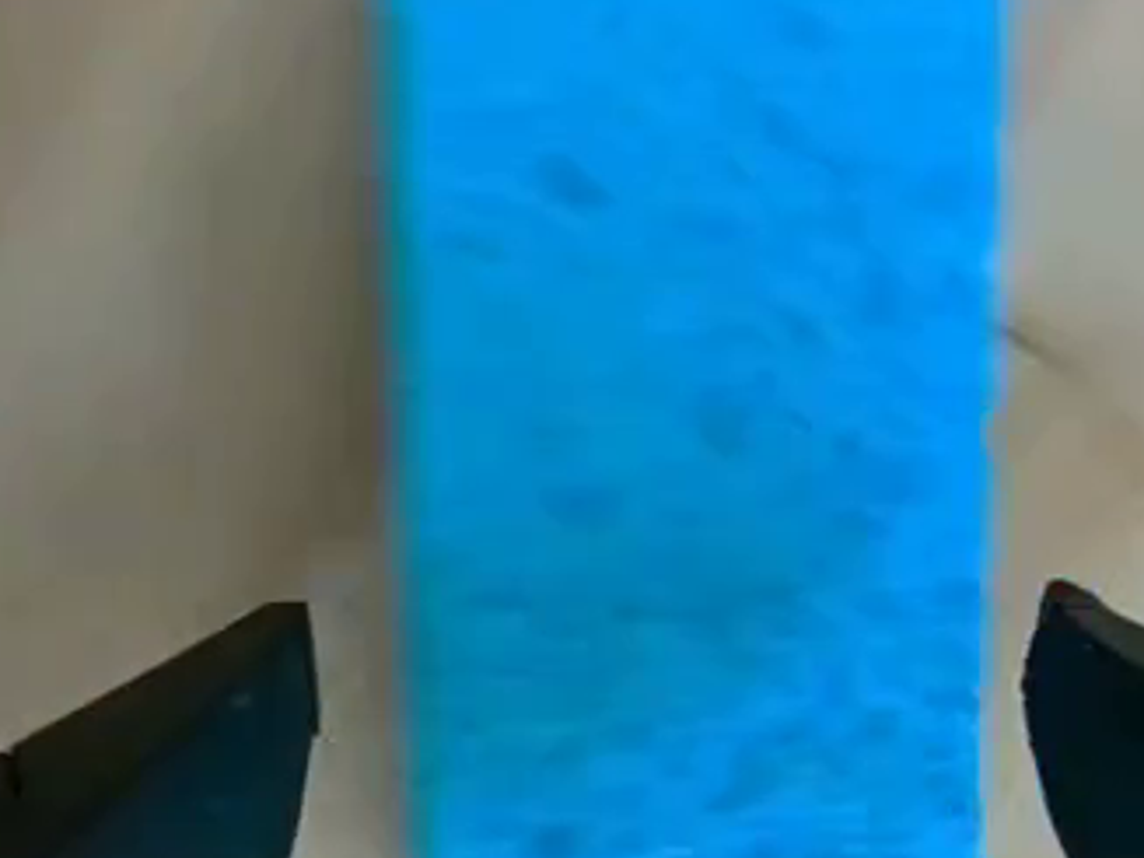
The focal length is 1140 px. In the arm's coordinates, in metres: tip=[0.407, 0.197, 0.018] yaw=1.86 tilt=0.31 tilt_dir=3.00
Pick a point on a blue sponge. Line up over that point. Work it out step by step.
Blue sponge: at (690, 425)
Where the gripper would land: (692, 663)
Offset right in the image ≈ -0.003 m
Offset up in the image ≈ 0.023 m
Image right, in the arm's axes = (cos(yaw), sin(yaw)) = (cos(1.86), sin(1.86)) = (-0.285, 0.958)
Image up, in the arm's axes = (-sin(yaw), cos(yaw)) = (-0.958, -0.285)
Move = offset right · image right + offset up · image up = -0.003 · (-0.285, 0.958) + 0.023 · (-0.958, -0.285) = (-0.021, -0.009) m
Target = tip + move = (0.407, 0.197) + (-0.021, -0.009) = (0.386, 0.188) m
Distance to move = √((-0.021)² + (-0.009)²) = 0.023 m
Already lined up (within 0.02 m)? 0.023 ≥ 0.02, so no
